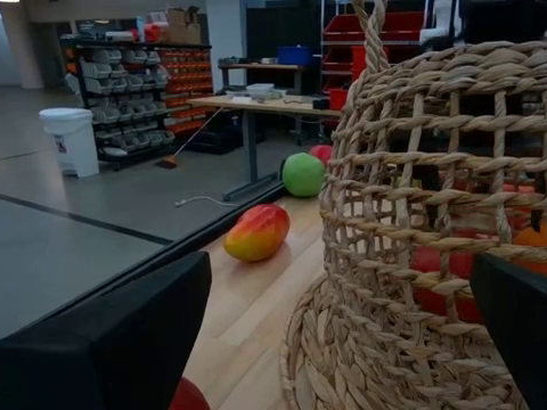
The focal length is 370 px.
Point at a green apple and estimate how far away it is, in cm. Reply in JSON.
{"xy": [303, 174], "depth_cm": 63.2}
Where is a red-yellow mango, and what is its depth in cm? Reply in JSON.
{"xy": [256, 231], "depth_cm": 44.7}
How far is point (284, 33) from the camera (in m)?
4.041
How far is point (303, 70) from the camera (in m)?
3.562
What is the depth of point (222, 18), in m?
4.114
